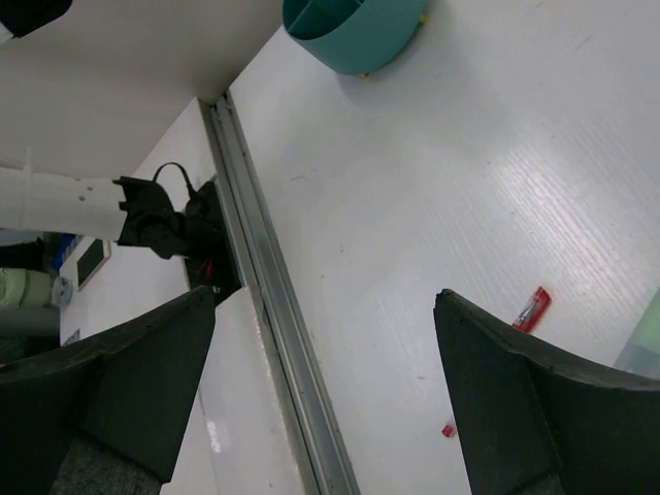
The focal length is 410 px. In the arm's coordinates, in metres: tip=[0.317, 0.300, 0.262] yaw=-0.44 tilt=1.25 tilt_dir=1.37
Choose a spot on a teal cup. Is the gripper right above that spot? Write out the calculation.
Teal cup: pixel (356, 27)
Going straight down, the gripper lands at: (507, 337)
Gap right in the image: about -0.083 m
Gap up in the image: about 0.299 m
Image right, in the arm's axes = (cos(yaw), sin(yaw)) = (cos(-0.44), sin(-0.44)) = (0.905, -0.426)
Image up, in the arm's axes = (-sin(yaw), cos(yaw)) = (0.426, 0.905)
Move = gap right * image right + gap up * image up = -0.083 * (0.905, -0.426) + 0.299 * (0.426, 0.905) = (0.052, 0.306) m
Goal = tip + move = (0.317, 0.300) + (0.052, 0.306) = (0.369, 0.606) m
Distance to move = sqrt(0.052^2 + 0.306^2) = 0.310 m
Lined up (within 0.02 m)? 0.310 >= 0.02, so no
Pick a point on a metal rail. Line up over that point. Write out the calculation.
Metal rail: pixel (269, 278)
Going straight down, the gripper lands at: (507, 337)
Gap right in the image: about -0.290 m
Gap up in the image: about 0.090 m
Image right, in the arm's axes = (cos(yaw), sin(yaw)) = (cos(-0.44), sin(-0.44)) = (0.905, -0.426)
Image up, in the arm's axes = (-sin(yaw), cos(yaw)) = (0.426, 0.905)
Move = gap right * image right + gap up * image up = -0.290 * (0.905, -0.426) + 0.090 * (0.426, 0.905) = (-0.224, 0.205) m
Goal = tip + move = (0.317, 0.300) + (-0.224, 0.205) = (0.093, 0.505) m
Distance to move = sqrt((-0.224)^2 + 0.205^2) = 0.304 m
Lined up before the move (within 0.02 m)? 0.304 >= 0.02, so no
